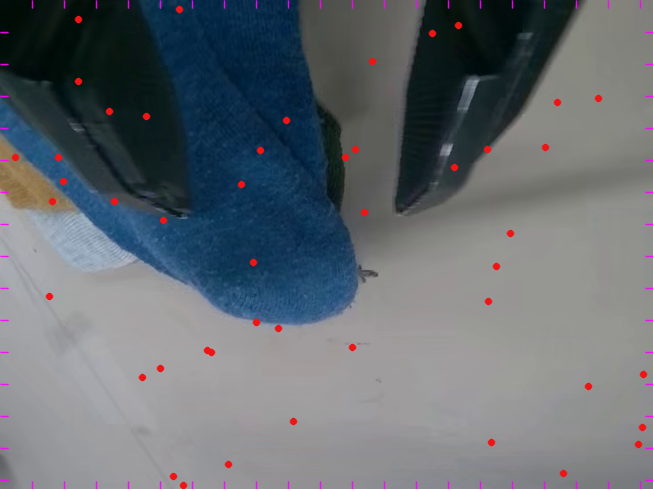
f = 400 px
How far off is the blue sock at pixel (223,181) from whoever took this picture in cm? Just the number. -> 11
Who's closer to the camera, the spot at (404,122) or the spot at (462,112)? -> spot at (462,112)
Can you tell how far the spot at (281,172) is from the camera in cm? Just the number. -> 11
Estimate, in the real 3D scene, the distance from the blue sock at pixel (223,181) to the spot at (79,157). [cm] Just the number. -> 4
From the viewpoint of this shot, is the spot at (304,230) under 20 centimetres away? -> yep
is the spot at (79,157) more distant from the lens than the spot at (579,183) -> nope
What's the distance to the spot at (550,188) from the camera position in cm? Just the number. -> 12
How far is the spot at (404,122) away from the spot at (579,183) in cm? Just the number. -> 6
